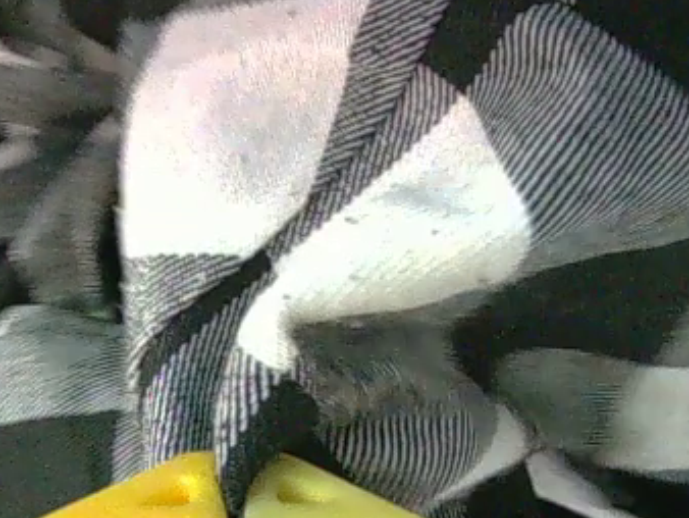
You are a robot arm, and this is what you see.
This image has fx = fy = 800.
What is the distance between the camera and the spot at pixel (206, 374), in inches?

3.7 in.

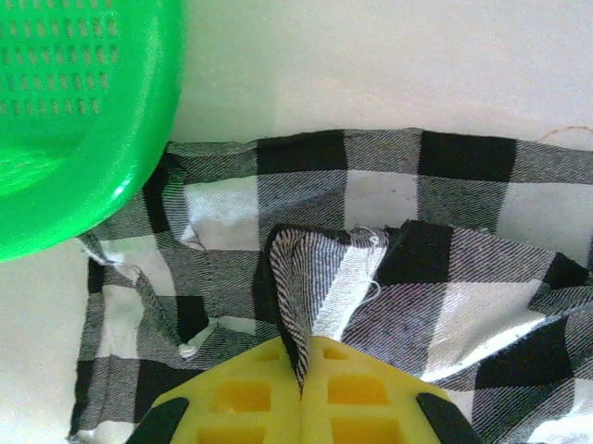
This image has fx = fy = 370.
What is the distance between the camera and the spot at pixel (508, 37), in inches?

6.4 in.

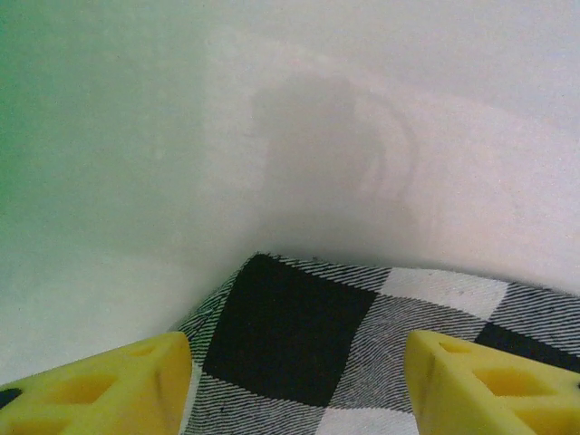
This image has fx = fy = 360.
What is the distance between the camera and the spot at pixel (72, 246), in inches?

4.4 in.

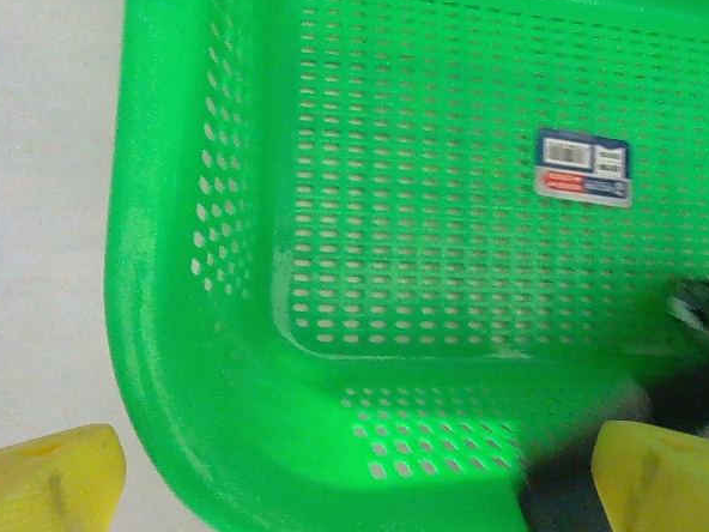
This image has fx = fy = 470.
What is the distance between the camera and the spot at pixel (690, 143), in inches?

10.1 in.

